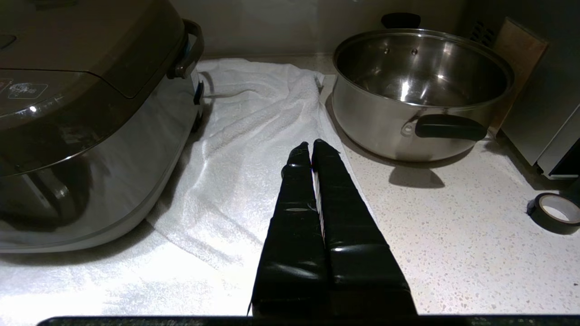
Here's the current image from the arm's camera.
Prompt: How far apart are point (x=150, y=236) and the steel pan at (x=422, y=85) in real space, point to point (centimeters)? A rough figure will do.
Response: 49 centimeters

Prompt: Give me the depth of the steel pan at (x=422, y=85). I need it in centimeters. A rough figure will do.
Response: Its depth is about 51 centimeters.

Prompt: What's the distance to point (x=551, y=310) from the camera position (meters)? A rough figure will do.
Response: Roughly 0.29 meters from the viewpoint.

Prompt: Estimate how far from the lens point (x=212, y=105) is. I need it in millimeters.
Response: Looks like 528 millimeters.

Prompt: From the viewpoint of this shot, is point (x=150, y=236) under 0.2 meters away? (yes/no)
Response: no

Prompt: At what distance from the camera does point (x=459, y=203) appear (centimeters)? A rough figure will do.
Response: Roughly 39 centimeters.

